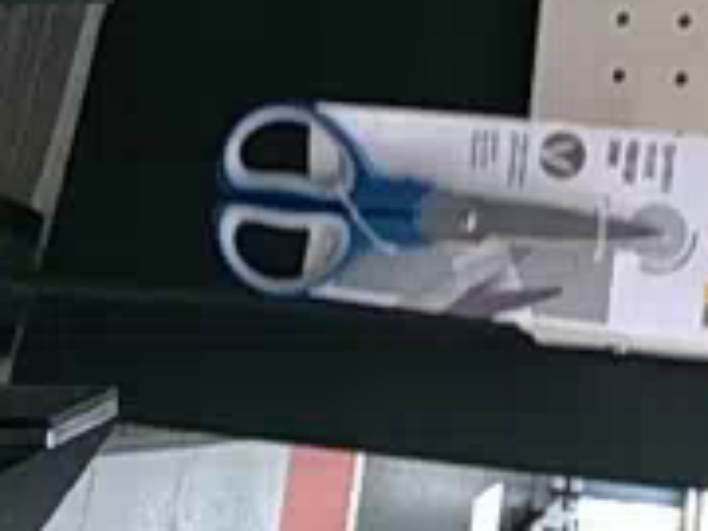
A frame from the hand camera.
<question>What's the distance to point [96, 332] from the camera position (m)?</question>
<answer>approximately 0.477 m</answer>
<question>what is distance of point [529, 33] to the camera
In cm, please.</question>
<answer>approximately 42.3 cm</answer>
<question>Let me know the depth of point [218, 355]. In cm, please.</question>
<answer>approximately 45.5 cm</answer>
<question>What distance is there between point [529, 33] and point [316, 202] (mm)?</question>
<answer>approximately 174 mm</answer>
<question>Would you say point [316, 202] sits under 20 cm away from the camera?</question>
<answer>no</answer>
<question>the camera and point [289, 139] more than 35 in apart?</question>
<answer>no</answer>
